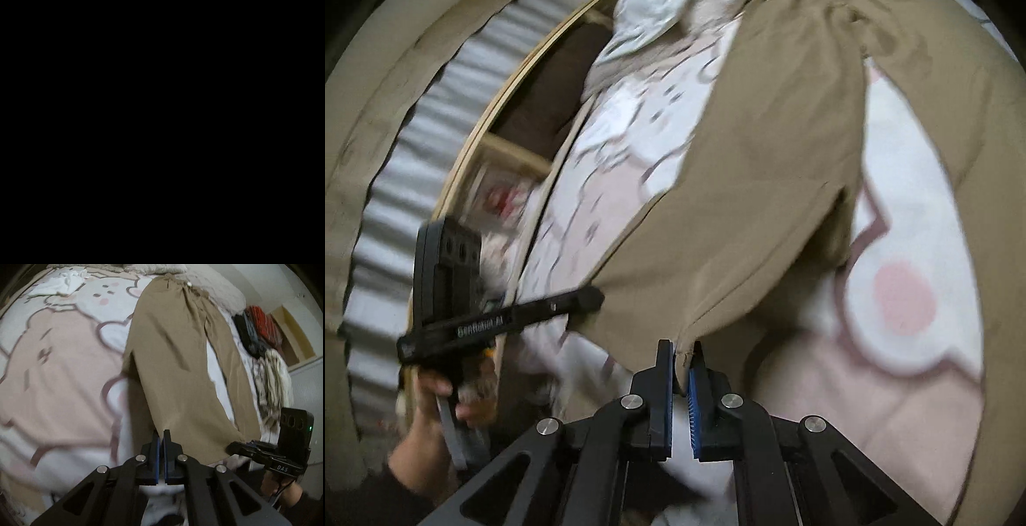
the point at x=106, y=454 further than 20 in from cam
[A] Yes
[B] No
B
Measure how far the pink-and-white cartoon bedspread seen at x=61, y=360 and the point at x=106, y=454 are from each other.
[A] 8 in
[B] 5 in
A
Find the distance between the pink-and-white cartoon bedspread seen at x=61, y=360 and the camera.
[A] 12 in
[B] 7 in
B
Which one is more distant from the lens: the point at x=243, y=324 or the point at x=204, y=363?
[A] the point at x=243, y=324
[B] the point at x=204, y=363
A
